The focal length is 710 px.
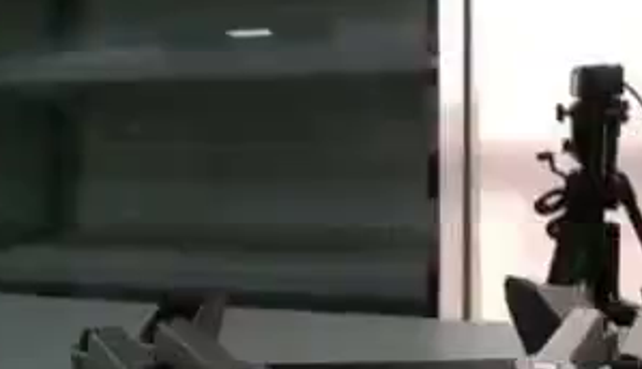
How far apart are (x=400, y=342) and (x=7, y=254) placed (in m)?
1.061

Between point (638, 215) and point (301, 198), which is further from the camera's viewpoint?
point (301, 198)

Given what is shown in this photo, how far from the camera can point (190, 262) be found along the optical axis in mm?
1276

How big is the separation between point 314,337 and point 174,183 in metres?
1.057

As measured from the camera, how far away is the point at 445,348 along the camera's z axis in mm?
592

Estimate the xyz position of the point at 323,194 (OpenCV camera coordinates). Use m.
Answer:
(0.006, 0.019, 1.529)

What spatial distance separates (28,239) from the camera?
1.560 m

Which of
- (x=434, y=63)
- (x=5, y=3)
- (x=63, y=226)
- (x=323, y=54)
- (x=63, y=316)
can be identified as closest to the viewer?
(x=63, y=316)

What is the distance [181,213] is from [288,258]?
440 millimetres

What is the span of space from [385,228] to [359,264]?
30.0 centimetres

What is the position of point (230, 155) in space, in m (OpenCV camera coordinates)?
(-0.197, -0.065, 1.583)

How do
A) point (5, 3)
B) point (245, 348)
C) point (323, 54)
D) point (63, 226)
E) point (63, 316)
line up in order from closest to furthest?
point (245, 348) → point (63, 316) → point (323, 54) → point (5, 3) → point (63, 226)

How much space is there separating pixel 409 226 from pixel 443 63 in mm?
550

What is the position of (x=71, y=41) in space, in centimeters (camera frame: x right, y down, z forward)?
(-58.9, -33.9, 169.8)

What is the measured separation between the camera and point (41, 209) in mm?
1621

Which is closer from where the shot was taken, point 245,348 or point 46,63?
point 245,348

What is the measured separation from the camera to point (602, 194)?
108.9 cm

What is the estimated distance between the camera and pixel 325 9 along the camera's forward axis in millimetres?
1535

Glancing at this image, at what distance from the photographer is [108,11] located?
168.2cm

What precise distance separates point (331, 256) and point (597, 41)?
772 mm

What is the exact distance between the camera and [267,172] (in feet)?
5.122

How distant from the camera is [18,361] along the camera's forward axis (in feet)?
1.948

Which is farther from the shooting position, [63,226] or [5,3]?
[63,226]
